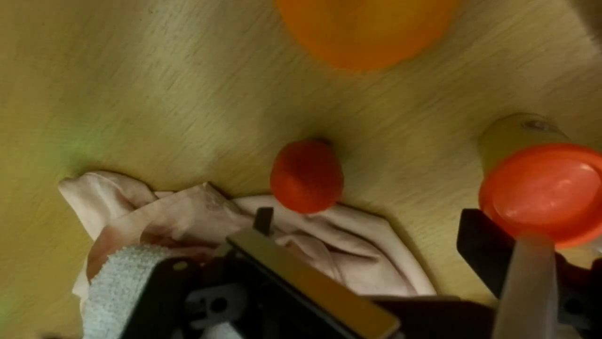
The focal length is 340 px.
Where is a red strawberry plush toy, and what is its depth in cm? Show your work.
Position in the image: (306, 176)
Edge pixels: (296, 141), (315, 213)
Apparent span = sqrt((315 - 296)**2 + (213 - 141)**2) = 74 px
True span ~ 4.3 cm
Distance from the camera = focal length * true span / apparent span = 340 * 4.3 / 74 = 19.8 cm
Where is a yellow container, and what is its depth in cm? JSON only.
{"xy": [541, 193], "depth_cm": 14.6}
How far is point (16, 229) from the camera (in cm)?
38.1
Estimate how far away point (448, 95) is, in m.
0.185
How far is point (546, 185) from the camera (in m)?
0.143
